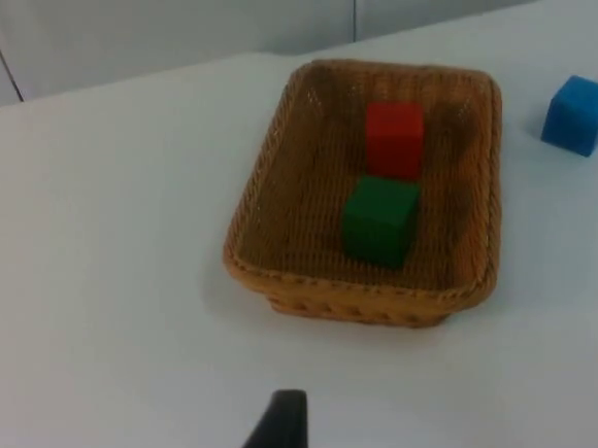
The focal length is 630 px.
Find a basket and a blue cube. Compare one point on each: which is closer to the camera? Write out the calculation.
Basket: pixel (283, 247), depth: about 52.4 cm
Blue cube: pixel (583, 107), depth: about 57.7 cm
Depths: 52.4 < 57.7
Closer to the camera: basket
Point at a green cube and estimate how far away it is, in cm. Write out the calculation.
Location: (380, 210)
Edges: (372, 261), (386, 179)
Span in the image = sqrt((386 - 372)^2 + (261 - 179)^2) = 83 px
Real span: about 6.6 cm
Distance from the camera = focal length * real span / span in the image = 630 * 6.6 / 83 = 50.1 cm
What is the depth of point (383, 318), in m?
0.468
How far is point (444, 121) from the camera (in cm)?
61.7
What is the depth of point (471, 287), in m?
0.419
